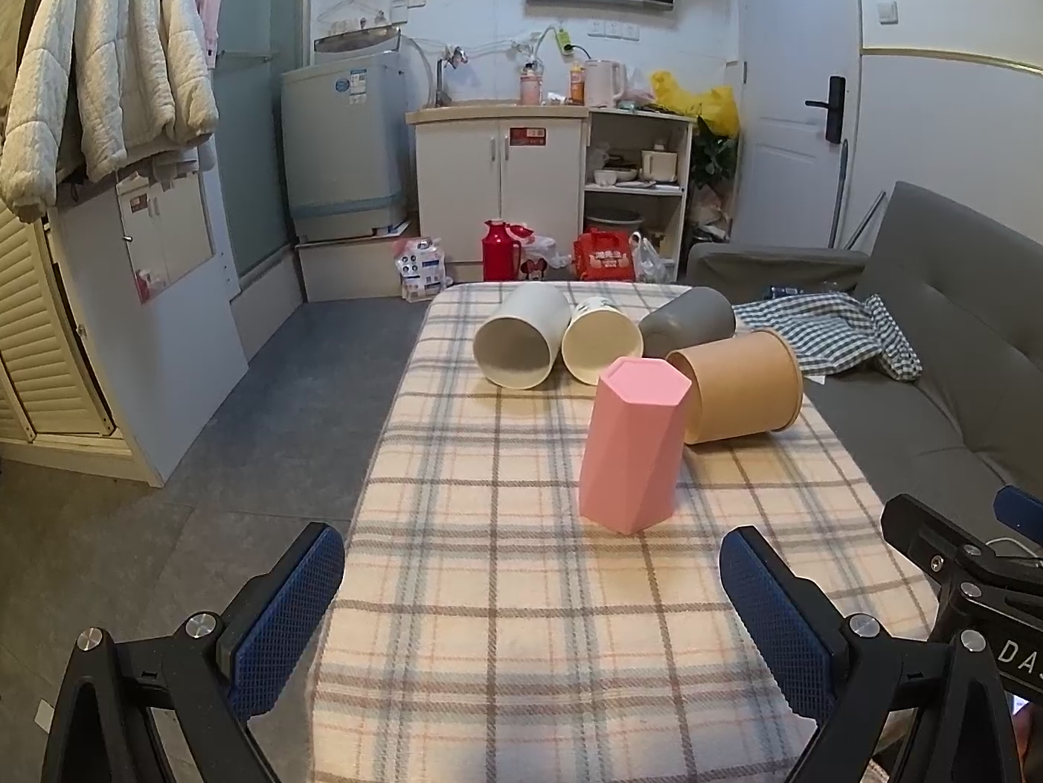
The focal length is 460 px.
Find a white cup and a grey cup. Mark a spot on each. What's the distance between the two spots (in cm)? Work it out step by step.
White cup: pixel (516, 347), depth ≈ 41.3 cm
Grey cup: pixel (698, 316), depth ≈ 40.0 cm
Difference in the image plane ≈ 17.0 cm
Depth difference = 41.3 - 40.0 = 1.3 cm
Total distance = sqrt(difference in the image plane^2 + depth difference^2) = sqrt(17.0^2 + 1.3^2) = 17.0 cm
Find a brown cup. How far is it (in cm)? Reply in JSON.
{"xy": [748, 383], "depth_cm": 30.6}
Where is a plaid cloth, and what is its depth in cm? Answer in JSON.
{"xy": [512, 659], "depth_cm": 20.6}
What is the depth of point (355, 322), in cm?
171.7
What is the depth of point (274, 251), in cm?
163.2
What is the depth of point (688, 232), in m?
2.111
